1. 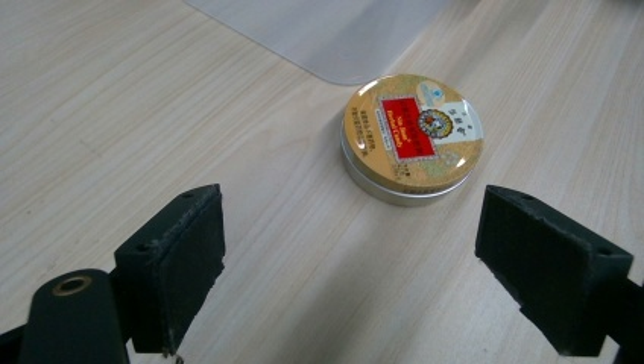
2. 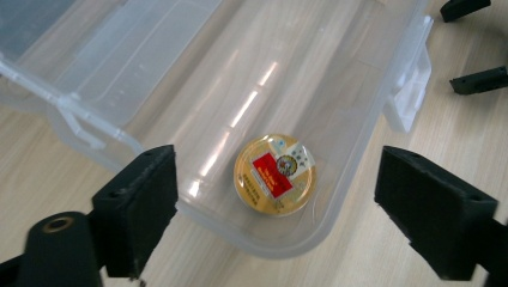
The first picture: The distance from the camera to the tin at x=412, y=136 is 0.16 m.
